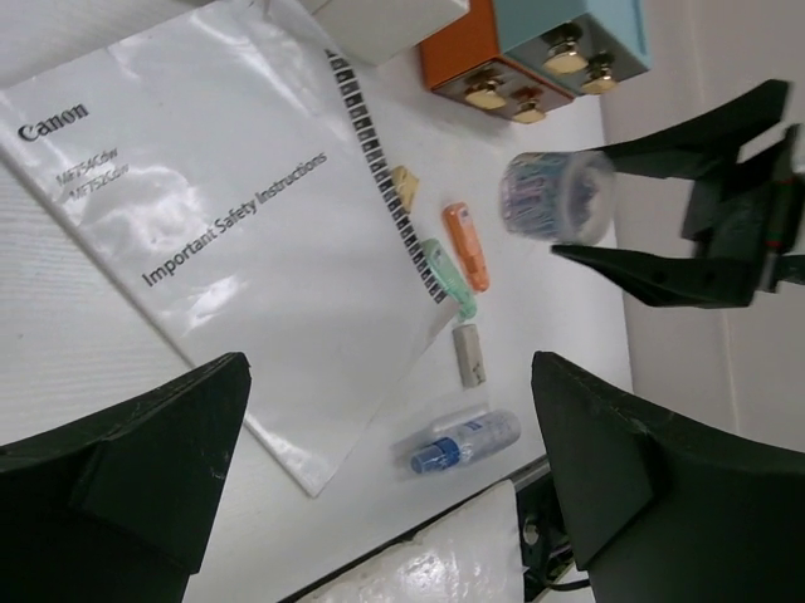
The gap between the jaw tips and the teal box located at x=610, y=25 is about 14.3 inches.
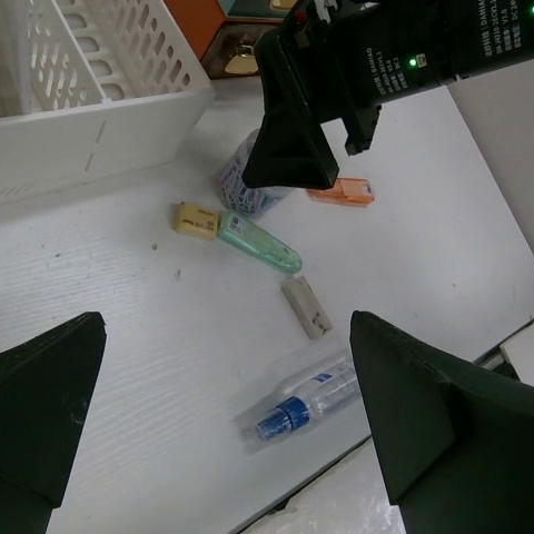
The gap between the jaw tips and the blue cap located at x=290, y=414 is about 7.6 inches.
